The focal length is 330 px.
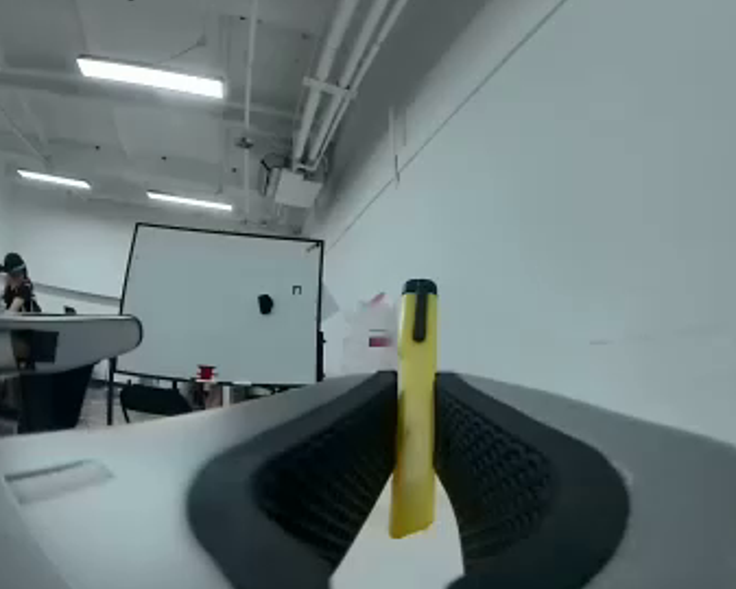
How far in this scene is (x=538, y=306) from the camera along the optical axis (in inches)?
36.01

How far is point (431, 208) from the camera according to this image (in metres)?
1.554

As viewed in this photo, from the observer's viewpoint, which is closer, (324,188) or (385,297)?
(385,297)

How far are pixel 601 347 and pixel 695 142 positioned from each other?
529 millimetres

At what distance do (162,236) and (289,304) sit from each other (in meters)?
0.879

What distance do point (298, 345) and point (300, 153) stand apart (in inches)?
73.84

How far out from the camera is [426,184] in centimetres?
161.2

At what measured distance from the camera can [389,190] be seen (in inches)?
82.64

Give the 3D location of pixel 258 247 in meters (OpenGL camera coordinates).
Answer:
(-0.672, 0.269, -1.992)

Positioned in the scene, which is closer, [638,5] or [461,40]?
[638,5]

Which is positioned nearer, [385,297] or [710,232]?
[710,232]

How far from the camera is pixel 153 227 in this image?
186.1 cm

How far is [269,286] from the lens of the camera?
1.974 metres

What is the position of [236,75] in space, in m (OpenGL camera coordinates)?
(-1.367, 2.059, -2.698)

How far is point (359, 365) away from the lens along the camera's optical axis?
1867 mm

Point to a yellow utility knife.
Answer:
(416,332)

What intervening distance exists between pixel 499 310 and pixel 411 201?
935 millimetres

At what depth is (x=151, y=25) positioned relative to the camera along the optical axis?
2.047 m
